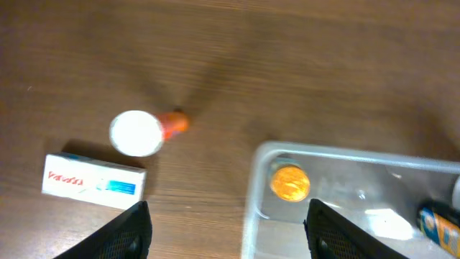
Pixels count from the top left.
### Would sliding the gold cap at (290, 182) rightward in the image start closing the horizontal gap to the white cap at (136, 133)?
no

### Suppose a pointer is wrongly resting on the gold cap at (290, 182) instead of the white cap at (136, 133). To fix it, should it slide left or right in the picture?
left

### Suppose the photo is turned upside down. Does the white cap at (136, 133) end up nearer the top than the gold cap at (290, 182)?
no

